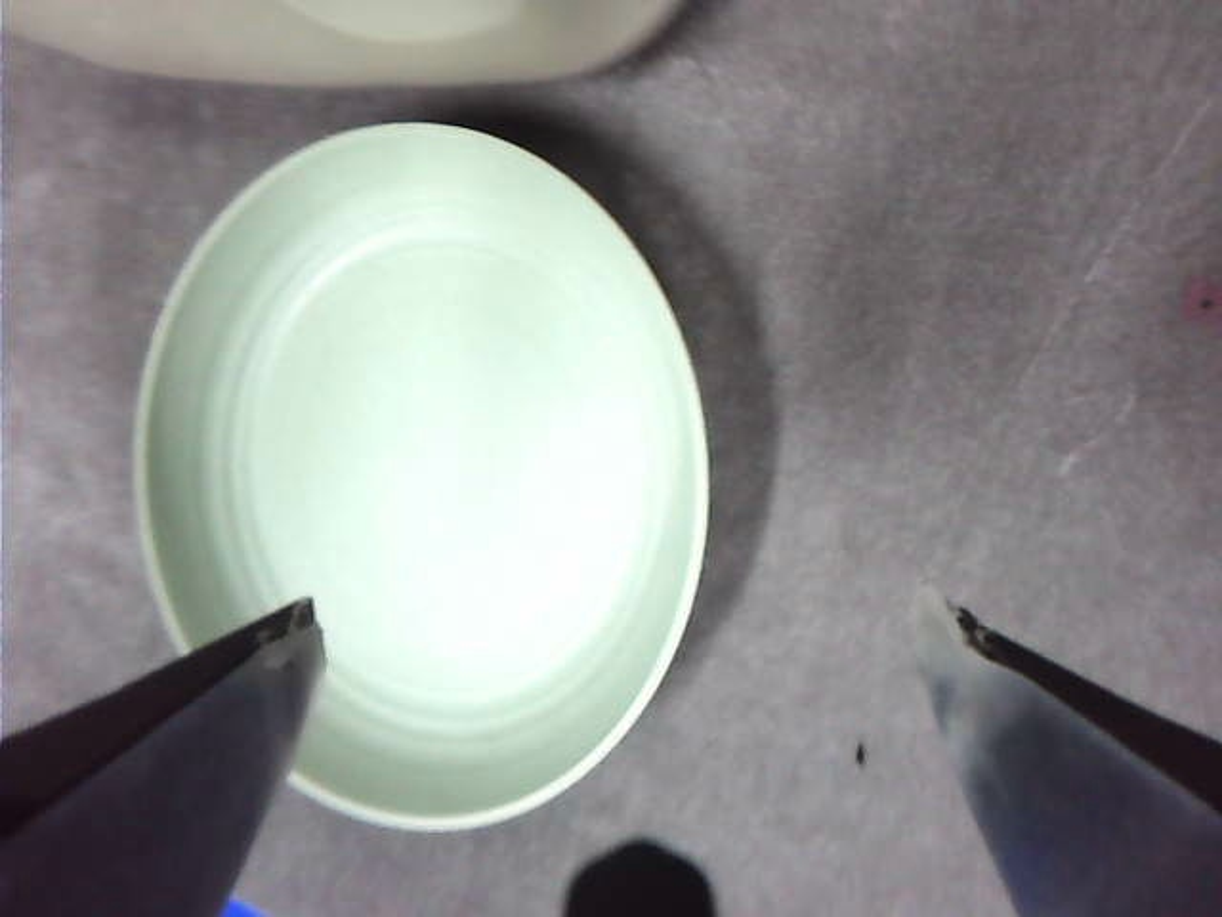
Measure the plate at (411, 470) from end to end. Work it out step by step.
Physical size ≈ 19.8 cm
Endpoints: (422, 125), (422, 830)
Size in the image = 830 - 125 = 705 px
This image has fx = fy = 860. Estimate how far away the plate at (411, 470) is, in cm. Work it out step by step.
Distance from the camera = focal length · physical size / size in the image = 860 · 19.8 / 705 = 24.2 cm
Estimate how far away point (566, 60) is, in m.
0.22
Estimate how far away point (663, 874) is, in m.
0.25
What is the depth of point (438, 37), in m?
0.20
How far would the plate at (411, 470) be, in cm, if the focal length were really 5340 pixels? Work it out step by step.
Distance from the camera = focal length · physical size / size in the image = 5340 · 19.8 / 705 = 150.0 cm
